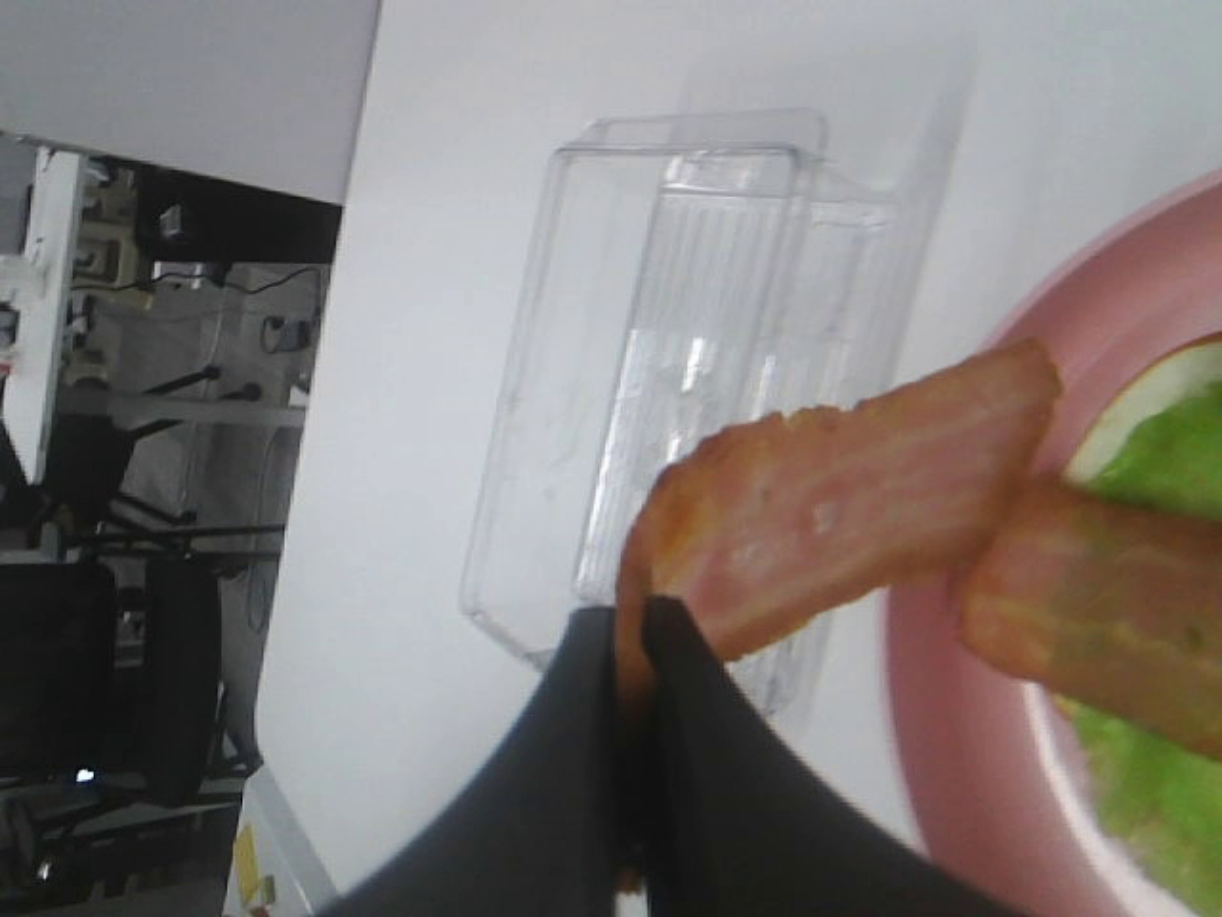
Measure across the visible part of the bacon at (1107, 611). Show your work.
Actual span ≈ 4.3 cm
Opposite edges: (1084, 702), (1134, 507)
Apparent span = sqrt((1134 - 1084)^2 + (702 - 507)^2) = 201 px
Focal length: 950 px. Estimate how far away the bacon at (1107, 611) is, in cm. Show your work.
Distance from the camera = focal length * actual span / apparent span = 950 * 4.3 / 201 = 20.3 cm
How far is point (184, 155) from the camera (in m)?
0.600
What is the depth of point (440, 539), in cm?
50.9
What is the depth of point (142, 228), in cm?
130.5
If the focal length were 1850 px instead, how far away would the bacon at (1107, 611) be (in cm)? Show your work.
Distance from the camera = focal length * actual span / apparent span = 1850 * 4.3 / 201 = 39.6 cm
